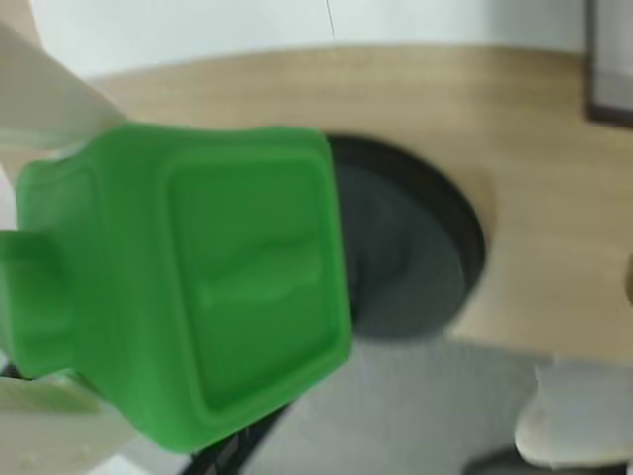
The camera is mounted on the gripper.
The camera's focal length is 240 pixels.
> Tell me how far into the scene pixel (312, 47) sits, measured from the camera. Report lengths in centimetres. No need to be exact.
around 22 centimetres
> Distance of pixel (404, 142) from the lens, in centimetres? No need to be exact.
around 20 centimetres
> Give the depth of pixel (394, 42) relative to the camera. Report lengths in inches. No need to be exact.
around 7 inches
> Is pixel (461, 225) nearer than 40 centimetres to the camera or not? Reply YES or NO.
YES
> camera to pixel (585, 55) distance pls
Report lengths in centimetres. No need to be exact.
around 13 centimetres
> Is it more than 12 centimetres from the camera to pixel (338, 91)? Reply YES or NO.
YES
